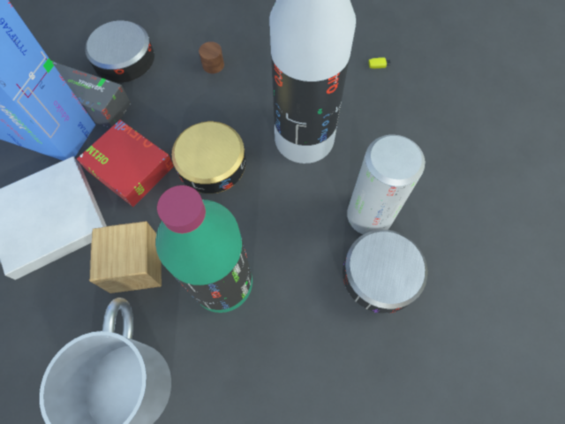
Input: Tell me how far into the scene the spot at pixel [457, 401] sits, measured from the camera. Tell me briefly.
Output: Around 42.1 centimetres.
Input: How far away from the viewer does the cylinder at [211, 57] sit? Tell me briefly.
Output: 56.3 centimetres or so.
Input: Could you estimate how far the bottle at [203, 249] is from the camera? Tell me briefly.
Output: The depth is 31.1 centimetres.
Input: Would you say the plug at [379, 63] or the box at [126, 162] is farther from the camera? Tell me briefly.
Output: That's the plug.
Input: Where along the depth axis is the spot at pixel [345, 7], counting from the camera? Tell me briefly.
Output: 35.0 centimetres from the camera.
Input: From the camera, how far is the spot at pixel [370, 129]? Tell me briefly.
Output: Maybe 55.0 centimetres.
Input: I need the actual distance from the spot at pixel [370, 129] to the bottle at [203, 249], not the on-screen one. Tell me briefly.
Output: approx 32.3 centimetres
